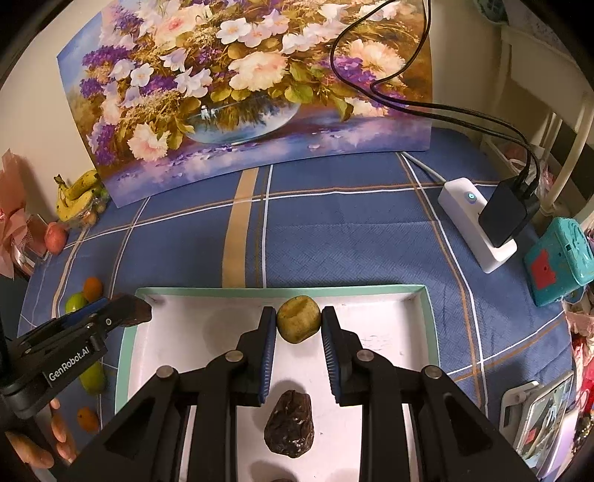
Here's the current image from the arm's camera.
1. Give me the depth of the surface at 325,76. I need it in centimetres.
About 22.4 centimetres
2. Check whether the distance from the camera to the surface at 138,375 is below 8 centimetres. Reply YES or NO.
NO
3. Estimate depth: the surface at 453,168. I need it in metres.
About 0.269 metres
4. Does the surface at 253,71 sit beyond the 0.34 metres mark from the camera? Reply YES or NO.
NO
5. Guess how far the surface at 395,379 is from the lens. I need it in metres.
About 0.061 metres
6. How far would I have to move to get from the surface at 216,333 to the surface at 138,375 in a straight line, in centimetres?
About 11.6 centimetres
